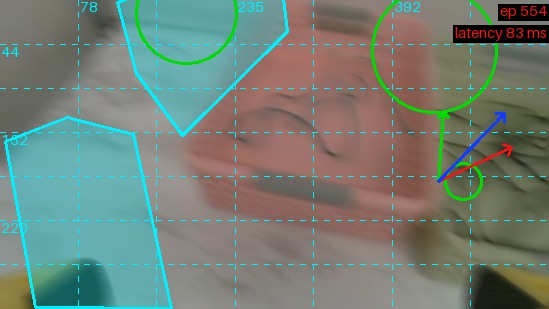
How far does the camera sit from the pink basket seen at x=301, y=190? The camera is 29.2 centimetres from the pink basket seen at x=301, y=190.
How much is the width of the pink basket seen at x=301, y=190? The pink basket seen at x=301, y=190: about 21.2 centimetres.
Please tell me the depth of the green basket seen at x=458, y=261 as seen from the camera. 29.1 centimetres or so.
